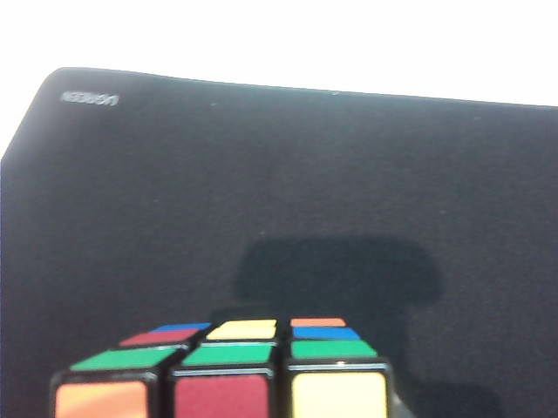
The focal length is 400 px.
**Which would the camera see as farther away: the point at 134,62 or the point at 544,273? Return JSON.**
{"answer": "point at 134,62"}

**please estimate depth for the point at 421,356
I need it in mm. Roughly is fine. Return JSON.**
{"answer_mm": 152}

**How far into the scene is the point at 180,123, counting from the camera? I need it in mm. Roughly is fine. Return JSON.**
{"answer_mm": 215}

